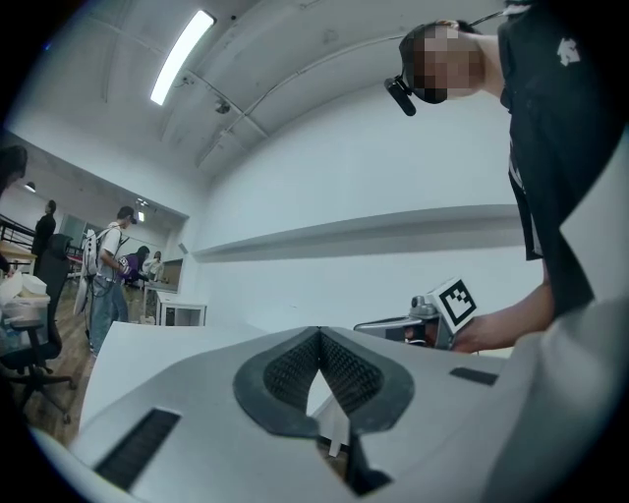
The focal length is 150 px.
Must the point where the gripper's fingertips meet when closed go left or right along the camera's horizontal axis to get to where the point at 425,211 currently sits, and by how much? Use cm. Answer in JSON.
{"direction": "right", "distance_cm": 50.8}

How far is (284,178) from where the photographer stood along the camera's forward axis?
3.896 feet

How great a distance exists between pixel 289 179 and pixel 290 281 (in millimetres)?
822

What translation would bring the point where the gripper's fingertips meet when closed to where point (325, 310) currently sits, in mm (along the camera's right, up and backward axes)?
(55, -310, -749)

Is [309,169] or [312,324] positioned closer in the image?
[312,324]

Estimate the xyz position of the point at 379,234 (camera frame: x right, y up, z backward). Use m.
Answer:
(0.371, 0.097, -0.809)

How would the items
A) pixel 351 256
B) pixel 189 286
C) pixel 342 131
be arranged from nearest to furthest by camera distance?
pixel 351 256
pixel 342 131
pixel 189 286

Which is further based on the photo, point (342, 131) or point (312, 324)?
point (342, 131)

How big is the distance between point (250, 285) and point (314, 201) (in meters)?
0.93

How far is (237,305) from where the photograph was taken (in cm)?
131.9

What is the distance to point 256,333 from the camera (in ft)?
3.16

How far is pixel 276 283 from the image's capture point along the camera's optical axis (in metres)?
1.12

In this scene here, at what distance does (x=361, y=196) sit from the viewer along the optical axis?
765 mm

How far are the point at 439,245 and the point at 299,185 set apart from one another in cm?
98.7

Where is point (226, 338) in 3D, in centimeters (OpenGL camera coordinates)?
(-56.0, -55.2, -77.4)

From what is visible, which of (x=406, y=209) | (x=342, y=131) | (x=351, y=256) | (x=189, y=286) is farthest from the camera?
(x=189, y=286)

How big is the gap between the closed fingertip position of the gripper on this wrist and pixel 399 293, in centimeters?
72.7

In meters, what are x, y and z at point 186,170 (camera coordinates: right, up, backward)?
(-2.531, 1.588, -2.142)

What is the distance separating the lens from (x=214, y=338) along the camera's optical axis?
726 mm

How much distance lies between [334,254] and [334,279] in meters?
0.15

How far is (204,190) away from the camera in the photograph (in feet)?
8.11

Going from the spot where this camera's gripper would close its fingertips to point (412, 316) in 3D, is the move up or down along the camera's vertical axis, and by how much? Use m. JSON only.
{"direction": "down", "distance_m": 0.060}

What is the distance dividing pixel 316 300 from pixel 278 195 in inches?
33.82

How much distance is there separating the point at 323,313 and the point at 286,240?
619 millimetres

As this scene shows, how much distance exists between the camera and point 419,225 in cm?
70.1

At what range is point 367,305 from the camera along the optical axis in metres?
0.75

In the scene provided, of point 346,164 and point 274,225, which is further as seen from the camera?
point 274,225
